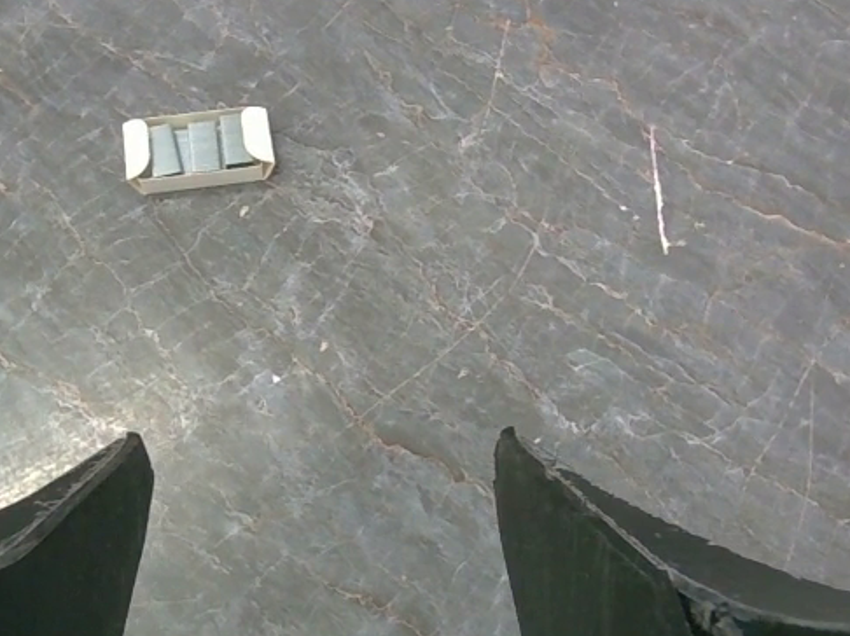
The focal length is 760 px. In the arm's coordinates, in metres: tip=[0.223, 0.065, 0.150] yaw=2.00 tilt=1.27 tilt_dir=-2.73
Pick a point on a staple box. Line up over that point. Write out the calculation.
Staple box: pixel (198, 149)
Spot straight below the gripper: (305, 554)
Gap right in the image: about -0.048 m
Gap up in the image: about 0.168 m
Image right, in the arm's axes = (cos(yaw), sin(yaw)) = (cos(2.00), sin(2.00)) = (-0.416, 0.909)
Image up, in the arm's axes = (-sin(yaw), cos(yaw)) = (-0.909, -0.416)
Move = gap right * image right + gap up * image up = -0.048 * (-0.416, 0.909) + 0.168 * (-0.909, -0.416) = (-0.133, -0.114) m
Goal = tip + move = (0.223, 0.065) + (-0.133, -0.114) = (0.090, -0.049) m
Distance to move = sqrt((-0.133)^2 + (-0.114)^2) = 0.175 m
Lined up before the move (within 0.02 m)? 0.175 >= 0.02, so no
